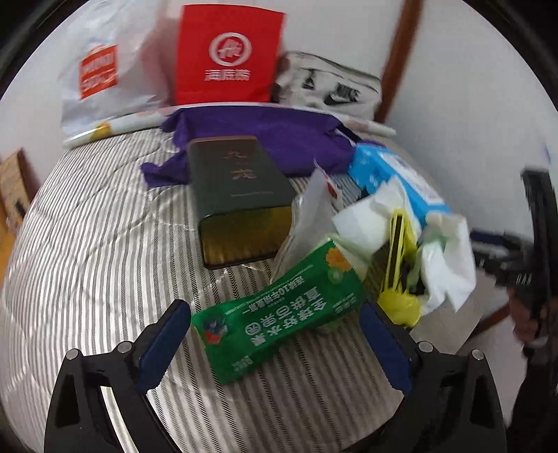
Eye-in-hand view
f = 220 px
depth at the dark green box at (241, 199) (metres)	0.141
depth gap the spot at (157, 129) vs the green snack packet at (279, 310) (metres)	0.182
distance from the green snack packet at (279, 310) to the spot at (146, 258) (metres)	0.125
